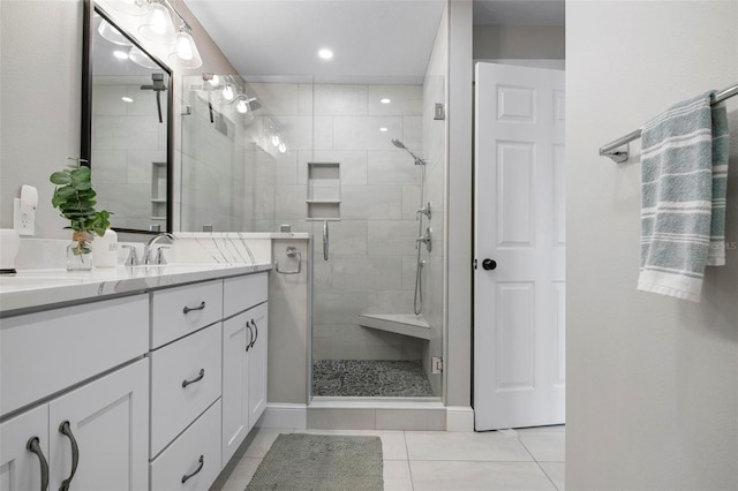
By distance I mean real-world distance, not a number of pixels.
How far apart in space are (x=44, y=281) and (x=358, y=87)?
2487 mm

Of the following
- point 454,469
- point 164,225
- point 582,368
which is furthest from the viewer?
point 164,225

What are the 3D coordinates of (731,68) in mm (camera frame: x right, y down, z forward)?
(654, -319, 698)

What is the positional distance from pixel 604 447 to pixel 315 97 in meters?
2.52

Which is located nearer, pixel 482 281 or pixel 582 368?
pixel 582 368

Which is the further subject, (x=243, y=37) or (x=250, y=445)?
(x=243, y=37)

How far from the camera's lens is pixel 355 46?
291 centimetres

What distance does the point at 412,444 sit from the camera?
2.03m

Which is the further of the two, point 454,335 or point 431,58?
point 431,58

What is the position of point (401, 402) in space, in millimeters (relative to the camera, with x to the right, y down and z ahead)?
(192, 917, 2254)

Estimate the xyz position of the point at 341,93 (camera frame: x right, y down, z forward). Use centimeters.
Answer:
(-21, -115, 294)

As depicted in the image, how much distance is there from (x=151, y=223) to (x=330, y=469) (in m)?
1.53

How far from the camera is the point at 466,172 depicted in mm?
2234

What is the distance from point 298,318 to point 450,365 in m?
0.91

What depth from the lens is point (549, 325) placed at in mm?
2244

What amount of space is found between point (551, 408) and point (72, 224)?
8.16ft

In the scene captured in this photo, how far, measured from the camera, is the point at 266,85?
2.59m

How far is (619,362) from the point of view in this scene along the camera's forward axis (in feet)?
3.32

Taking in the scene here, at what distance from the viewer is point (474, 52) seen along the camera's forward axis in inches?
104

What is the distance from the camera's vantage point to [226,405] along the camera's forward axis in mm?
1571

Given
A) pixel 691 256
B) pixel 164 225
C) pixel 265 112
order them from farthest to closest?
pixel 265 112 > pixel 164 225 > pixel 691 256

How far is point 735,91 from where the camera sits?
619 millimetres

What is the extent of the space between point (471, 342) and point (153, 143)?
2077mm
